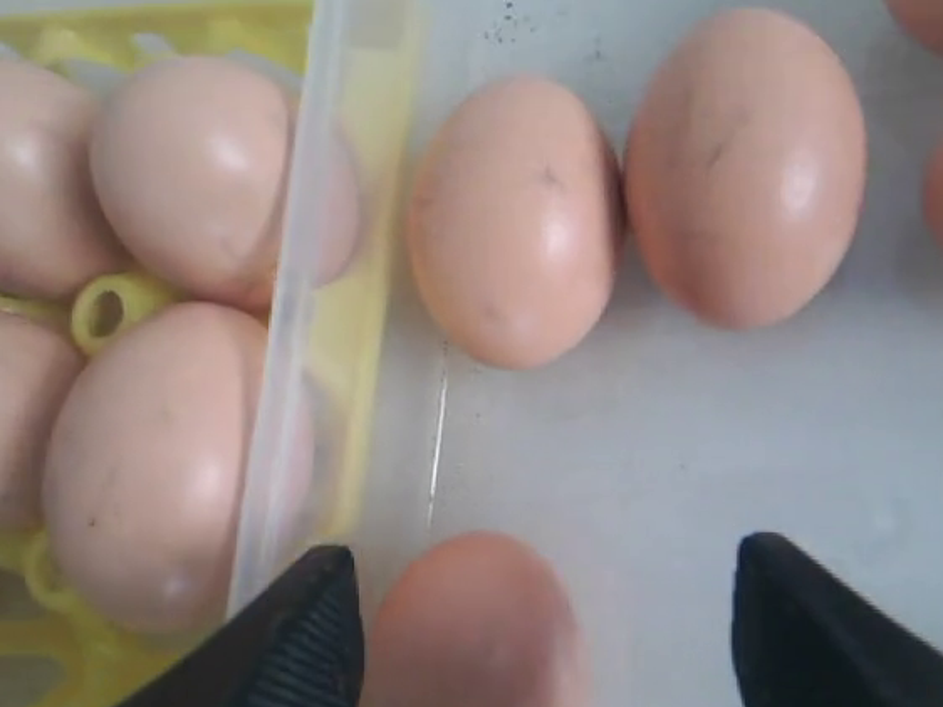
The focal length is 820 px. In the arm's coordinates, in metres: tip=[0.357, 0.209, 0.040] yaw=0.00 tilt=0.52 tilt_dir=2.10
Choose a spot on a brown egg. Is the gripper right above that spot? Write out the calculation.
Brown egg: pixel (39, 360)
Going straight down, the gripper lands at: (611, 554)
Offset right in the image ≈ -0.099 m
Offset up in the image ≈ 0.037 m
Image right, in the arm's axes = (cos(yaw), sin(yaw)) = (cos(0.00), sin(0.00)) = (1.000, 0.000)
Image up, in the arm's axes = (-sin(yaw), cos(yaw)) = (0.000, 1.000)
Move = offset right · image right + offset up · image up = -0.099 · (1.000, 0.000) + 0.037 · (0.000, 1.000) = (-0.099, 0.037) m
Goal = tip + move = (0.357, 0.209) + (-0.099, 0.037) = (0.258, 0.246) m
Length of the move = √((-0.099)² + 0.037²) = 0.106 m
Lined up (within 0.02 m)? 0.106 ≥ 0.02, so no
